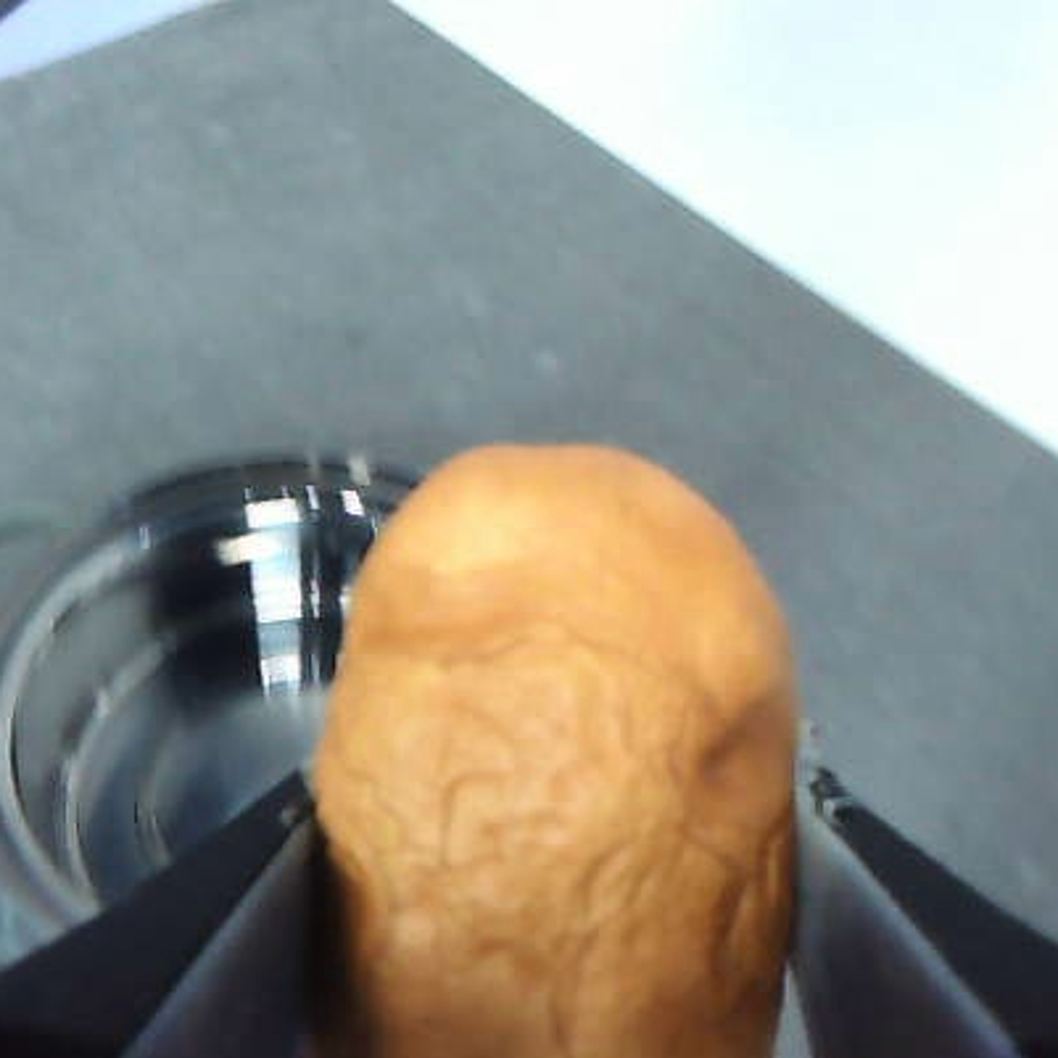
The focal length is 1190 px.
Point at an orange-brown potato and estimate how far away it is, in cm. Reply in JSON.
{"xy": [560, 758], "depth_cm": 10.3}
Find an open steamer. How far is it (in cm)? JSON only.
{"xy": [143, 703], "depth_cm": 51.8}
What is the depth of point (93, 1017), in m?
0.079
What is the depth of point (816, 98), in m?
0.769
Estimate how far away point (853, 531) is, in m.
0.717
